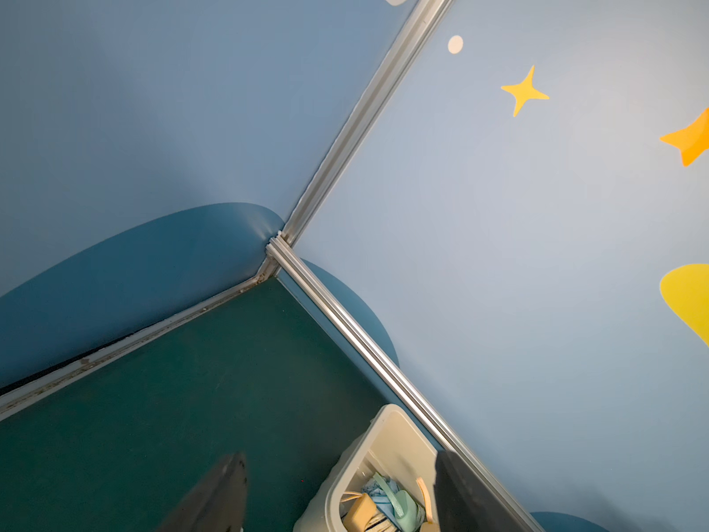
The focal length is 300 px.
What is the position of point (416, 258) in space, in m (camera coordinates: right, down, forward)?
(0.113, -0.011, 0.555)

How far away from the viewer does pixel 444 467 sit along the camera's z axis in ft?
0.27

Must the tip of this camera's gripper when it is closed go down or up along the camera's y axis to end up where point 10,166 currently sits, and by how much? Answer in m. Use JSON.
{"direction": "up", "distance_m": 0.119}

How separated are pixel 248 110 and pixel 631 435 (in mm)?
723

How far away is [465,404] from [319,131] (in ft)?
1.81

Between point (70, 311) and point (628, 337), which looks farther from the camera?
point (628, 337)

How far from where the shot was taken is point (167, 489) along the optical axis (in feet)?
1.10

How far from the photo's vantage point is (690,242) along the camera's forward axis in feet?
1.32

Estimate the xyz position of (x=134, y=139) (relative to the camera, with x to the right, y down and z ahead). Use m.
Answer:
(-0.185, -0.099, 0.247)

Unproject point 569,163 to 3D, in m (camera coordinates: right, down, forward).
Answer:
(0.295, -0.131, 0.430)

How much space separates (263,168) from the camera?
0.42m

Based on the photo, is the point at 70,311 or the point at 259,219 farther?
the point at 259,219

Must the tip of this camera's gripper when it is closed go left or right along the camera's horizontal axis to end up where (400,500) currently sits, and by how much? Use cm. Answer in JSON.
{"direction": "right", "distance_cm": 7.2}

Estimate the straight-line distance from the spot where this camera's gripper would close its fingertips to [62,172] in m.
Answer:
0.28

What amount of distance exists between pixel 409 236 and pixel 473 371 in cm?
27.4

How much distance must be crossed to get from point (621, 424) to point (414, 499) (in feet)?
1.18

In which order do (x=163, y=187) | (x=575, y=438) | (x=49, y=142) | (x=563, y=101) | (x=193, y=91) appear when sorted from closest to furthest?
(x=49, y=142)
(x=193, y=91)
(x=163, y=187)
(x=563, y=101)
(x=575, y=438)

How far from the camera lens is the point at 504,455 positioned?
23.67 inches

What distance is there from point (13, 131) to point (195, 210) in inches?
7.25

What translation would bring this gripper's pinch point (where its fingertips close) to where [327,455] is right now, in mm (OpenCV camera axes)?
(-41, 241, 388)

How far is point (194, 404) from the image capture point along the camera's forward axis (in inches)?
16.03

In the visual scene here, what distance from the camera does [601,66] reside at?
394 mm

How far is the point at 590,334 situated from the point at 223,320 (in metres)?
0.60

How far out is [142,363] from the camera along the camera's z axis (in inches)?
15.66

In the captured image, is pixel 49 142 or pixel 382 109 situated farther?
pixel 382 109

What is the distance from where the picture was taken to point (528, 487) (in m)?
0.60

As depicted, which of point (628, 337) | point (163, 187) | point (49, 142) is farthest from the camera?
point (628, 337)
